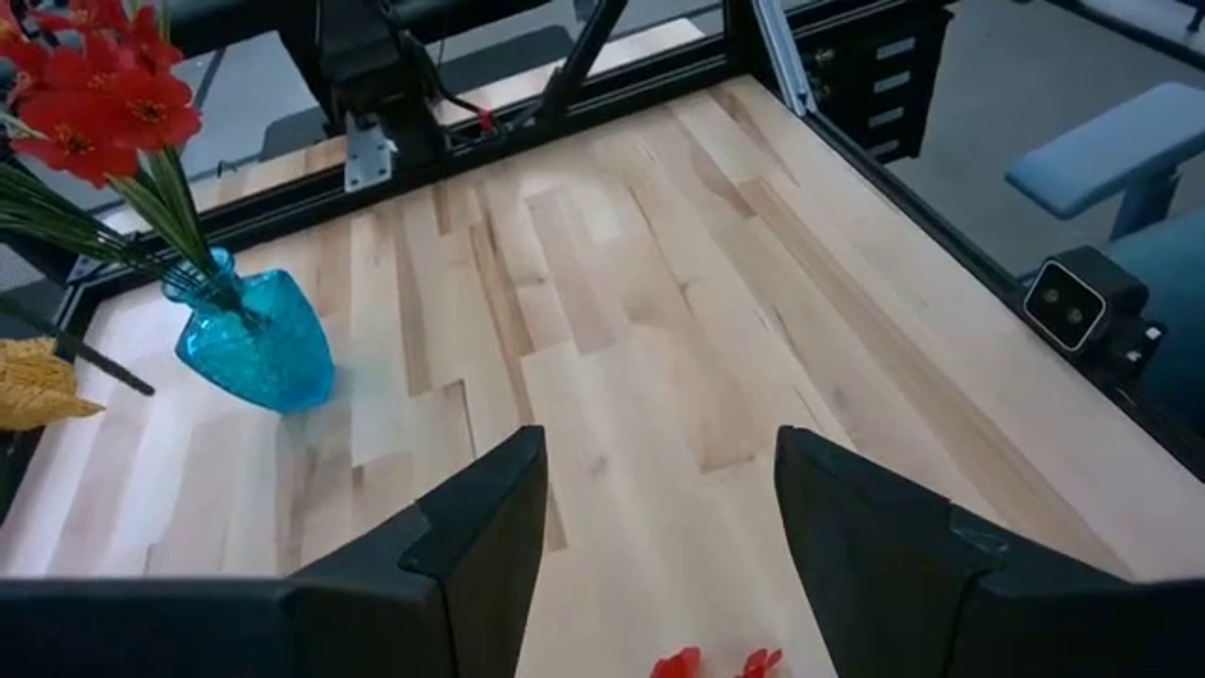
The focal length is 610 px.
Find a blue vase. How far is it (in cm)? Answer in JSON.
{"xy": [253, 347], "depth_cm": 41.2}
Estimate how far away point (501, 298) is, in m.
0.503
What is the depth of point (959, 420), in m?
0.354
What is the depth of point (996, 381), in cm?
36.5
